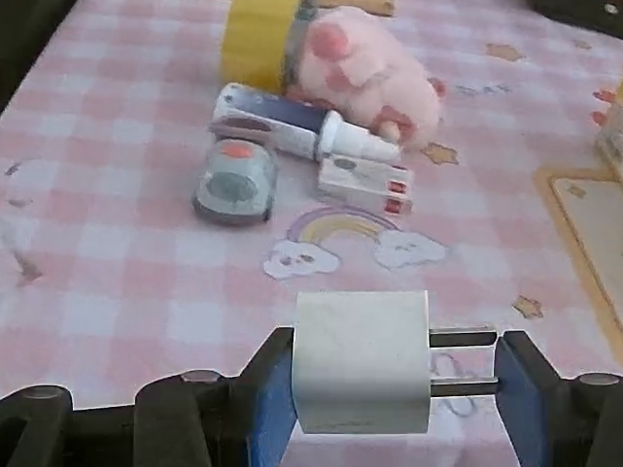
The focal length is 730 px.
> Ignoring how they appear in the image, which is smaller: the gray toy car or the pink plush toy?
The gray toy car
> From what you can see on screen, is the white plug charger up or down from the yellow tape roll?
Down
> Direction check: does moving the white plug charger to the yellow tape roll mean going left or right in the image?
Left
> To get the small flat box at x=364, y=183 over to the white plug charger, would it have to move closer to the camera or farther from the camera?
Closer
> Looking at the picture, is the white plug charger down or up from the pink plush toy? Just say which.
Down
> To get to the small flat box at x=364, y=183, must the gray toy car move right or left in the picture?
Right
